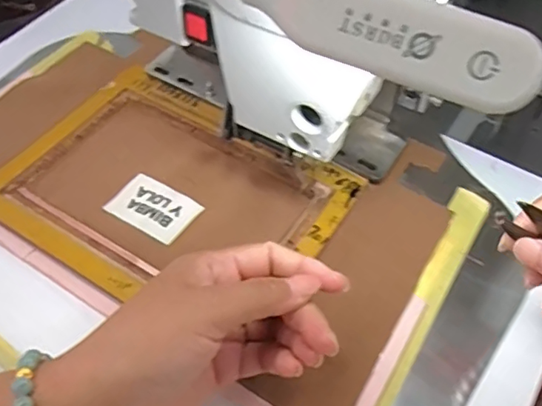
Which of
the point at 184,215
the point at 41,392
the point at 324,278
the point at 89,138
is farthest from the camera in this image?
the point at 89,138

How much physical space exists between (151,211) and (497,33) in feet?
0.843

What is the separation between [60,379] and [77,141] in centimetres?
24.0

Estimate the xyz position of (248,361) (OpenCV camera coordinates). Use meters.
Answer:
(-0.012, 0.084, 0.289)

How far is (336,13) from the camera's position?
0.189 metres

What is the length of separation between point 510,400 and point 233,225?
198 mm

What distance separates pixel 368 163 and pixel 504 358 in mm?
155

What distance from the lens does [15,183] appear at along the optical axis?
0.390m

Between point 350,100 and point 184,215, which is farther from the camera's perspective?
point 184,215

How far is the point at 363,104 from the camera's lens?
1.043 ft

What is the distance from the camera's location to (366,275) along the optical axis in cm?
35.2

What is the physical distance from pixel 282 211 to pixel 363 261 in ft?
0.216

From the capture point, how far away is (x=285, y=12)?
7.61 inches

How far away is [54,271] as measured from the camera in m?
0.359

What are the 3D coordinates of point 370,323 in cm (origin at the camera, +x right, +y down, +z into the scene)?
(6.0, 7.3, 33.1)

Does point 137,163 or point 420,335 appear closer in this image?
point 420,335

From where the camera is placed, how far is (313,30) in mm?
192

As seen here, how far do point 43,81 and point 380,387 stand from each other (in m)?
0.367

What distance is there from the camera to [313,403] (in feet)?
0.995

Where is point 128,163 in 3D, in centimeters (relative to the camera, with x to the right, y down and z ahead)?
(-10.5, -2.9, 40.2)

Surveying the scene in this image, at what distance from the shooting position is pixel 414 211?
384 millimetres

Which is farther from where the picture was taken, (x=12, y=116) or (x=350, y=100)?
(x=12, y=116)

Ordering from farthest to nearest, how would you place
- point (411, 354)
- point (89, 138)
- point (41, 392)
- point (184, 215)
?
point (89, 138) → point (184, 215) → point (411, 354) → point (41, 392)
